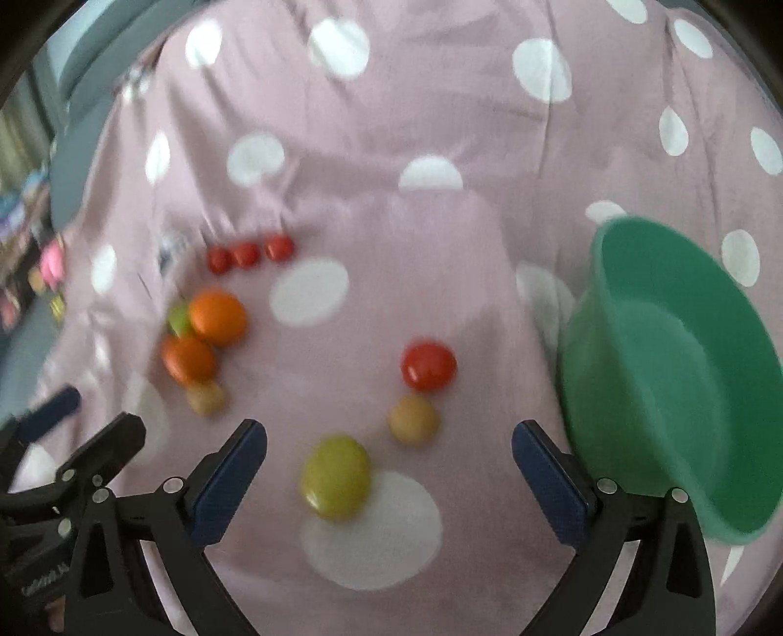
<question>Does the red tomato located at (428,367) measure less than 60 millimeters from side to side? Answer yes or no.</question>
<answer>yes</answer>
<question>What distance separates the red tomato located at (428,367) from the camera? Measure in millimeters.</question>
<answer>Roughly 160 millimeters from the viewpoint.</answer>
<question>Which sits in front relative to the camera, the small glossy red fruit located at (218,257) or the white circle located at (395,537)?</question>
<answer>The white circle, I think.</answer>
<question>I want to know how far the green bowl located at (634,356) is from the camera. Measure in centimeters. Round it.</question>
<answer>Somewhere near 17 centimeters.</answer>
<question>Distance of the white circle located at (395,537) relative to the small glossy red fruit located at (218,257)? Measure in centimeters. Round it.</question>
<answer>Roughly 28 centimeters.</answer>
